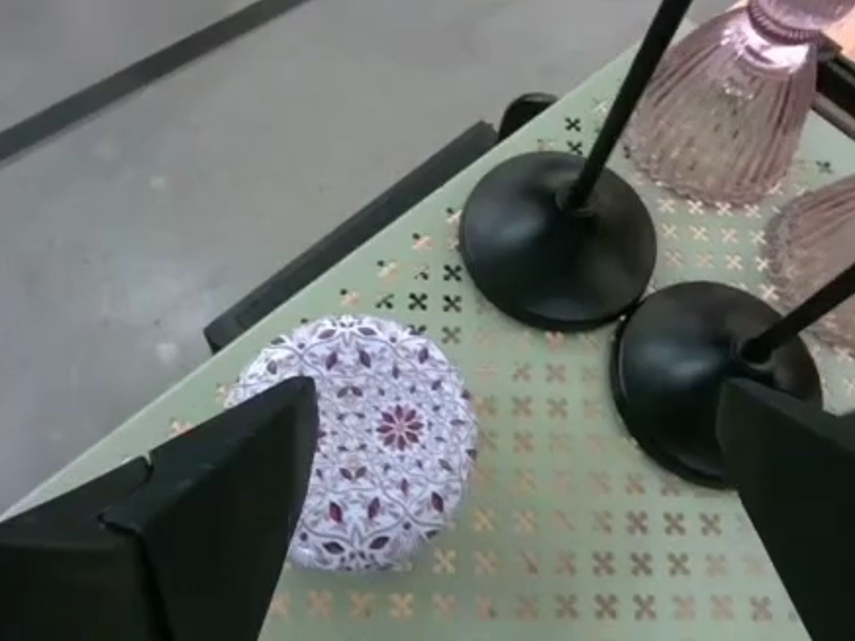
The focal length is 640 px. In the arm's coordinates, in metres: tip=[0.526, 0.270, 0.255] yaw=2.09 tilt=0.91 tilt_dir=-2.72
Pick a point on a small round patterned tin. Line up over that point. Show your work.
Small round patterned tin: at (363, 443)
Where the gripper would land: (463, 518)
Error right in the picture: about -0.028 m
Error up in the picture: about 0.008 m
Picture right, in the arm's axes = (cos(yaw), sin(yaw)) = (cos(2.09), sin(2.09)) = (-0.496, 0.868)
Picture up, in the arm's axes = (-sin(yaw), cos(yaw)) = (-0.868, -0.496)
Move = error right * picture right + error up * picture up = -0.028 * (-0.496, 0.868) + 0.008 * (-0.868, -0.496) = (0.007, -0.028) m
New position = tip + move = (0.526, 0.270) + (0.007, -0.028) = (0.533, 0.242) m
Length of the move = sqrt(0.007^2 + (-0.028)^2) = 0.029 m
Lined up before the move (within 0.02 m)? 0.029 >= 0.02, so no
